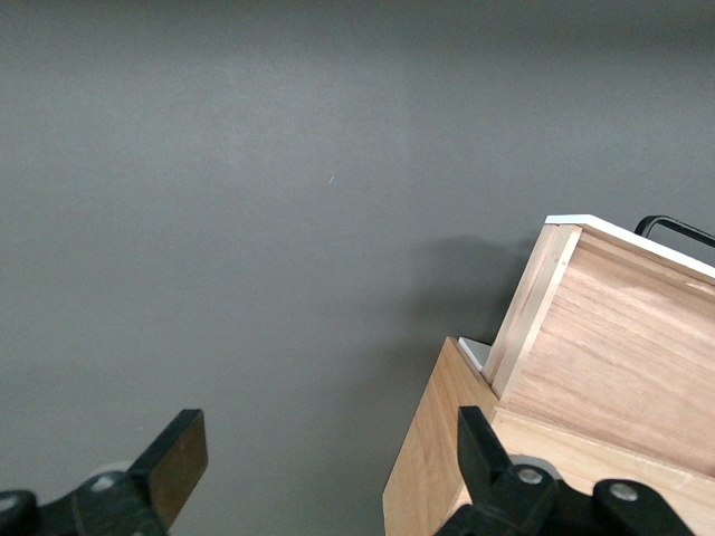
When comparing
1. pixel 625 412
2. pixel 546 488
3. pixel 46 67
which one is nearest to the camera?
pixel 546 488

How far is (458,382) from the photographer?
483 millimetres

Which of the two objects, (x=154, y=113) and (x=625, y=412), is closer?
(x=625, y=412)

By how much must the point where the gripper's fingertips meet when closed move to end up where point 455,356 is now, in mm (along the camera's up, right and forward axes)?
(-39, 124, 360)

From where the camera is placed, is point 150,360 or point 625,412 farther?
point 150,360

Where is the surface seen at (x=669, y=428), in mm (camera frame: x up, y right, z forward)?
(-174, 345, 480)

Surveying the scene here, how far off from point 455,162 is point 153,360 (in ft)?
1.565

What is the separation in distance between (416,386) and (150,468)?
50.9cm

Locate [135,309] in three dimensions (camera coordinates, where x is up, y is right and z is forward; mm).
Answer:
(-49, -299, 572)

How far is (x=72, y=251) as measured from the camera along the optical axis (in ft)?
1.829

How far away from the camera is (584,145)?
0.537m

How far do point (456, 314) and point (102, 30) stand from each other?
558 mm

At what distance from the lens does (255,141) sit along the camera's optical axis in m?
0.534

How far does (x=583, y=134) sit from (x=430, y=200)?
0.676 ft

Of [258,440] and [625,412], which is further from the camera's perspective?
[258,440]

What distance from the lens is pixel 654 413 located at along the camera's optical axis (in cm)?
47.6

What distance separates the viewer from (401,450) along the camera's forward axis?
60.5 centimetres

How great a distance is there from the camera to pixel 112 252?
0.558m

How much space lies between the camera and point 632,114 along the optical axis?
20.90 inches

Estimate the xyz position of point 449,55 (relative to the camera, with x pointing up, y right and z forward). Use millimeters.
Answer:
(262, 107, 518)

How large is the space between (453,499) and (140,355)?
1.441ft

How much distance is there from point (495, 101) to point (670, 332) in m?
0.328

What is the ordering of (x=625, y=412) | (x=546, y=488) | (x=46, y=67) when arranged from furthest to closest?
(x=46, y=67)
(x=625, y=412)
(x=546, y=488)

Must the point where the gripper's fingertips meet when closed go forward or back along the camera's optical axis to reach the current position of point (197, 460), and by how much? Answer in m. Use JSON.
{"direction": "back", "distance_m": 0.021}

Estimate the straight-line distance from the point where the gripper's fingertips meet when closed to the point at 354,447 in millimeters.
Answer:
483

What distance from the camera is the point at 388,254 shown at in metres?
0.561

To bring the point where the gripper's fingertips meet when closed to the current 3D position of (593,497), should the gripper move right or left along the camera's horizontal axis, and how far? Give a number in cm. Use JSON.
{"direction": "right", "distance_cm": 6.6}
